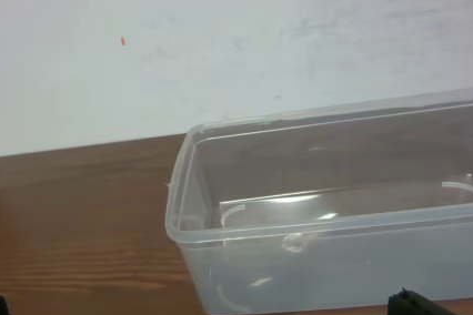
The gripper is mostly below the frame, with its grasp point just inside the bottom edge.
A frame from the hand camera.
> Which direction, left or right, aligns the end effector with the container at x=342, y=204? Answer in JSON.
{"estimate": "right"}
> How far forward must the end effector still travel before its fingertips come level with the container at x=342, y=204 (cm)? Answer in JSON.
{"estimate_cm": 26.9}
